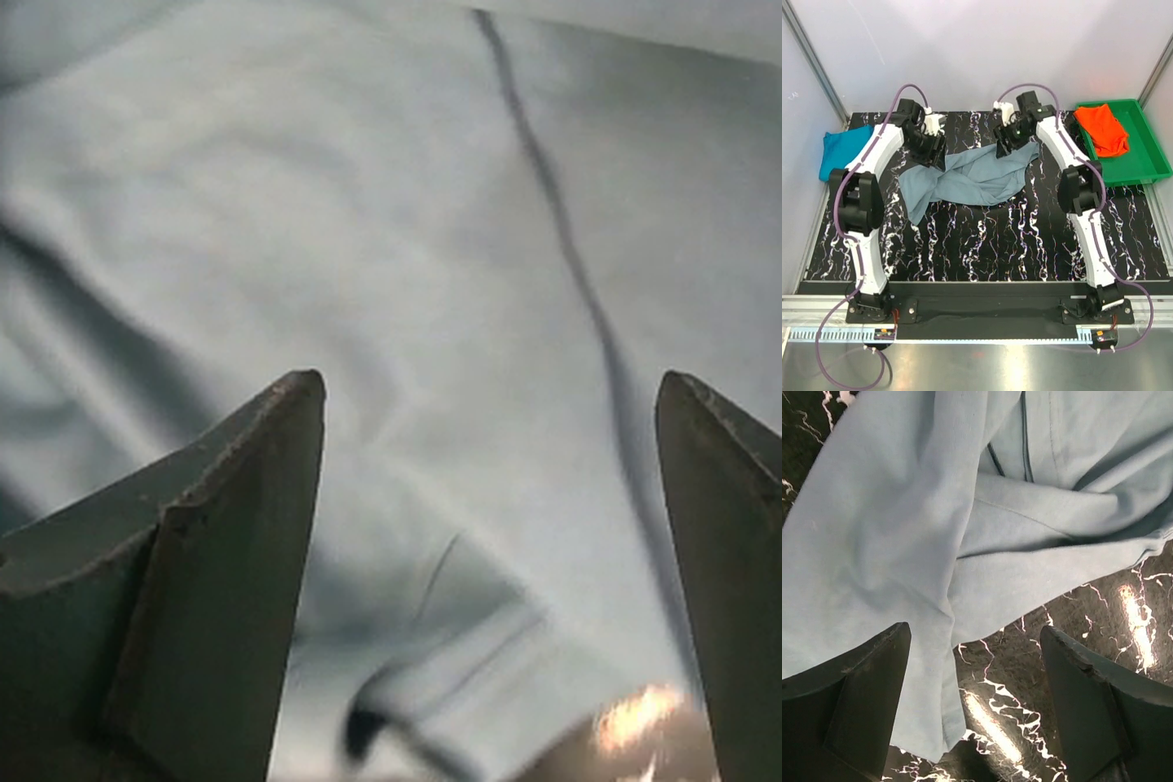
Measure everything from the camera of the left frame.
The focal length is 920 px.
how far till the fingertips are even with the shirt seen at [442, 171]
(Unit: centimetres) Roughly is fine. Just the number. 7
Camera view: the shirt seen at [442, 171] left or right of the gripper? left
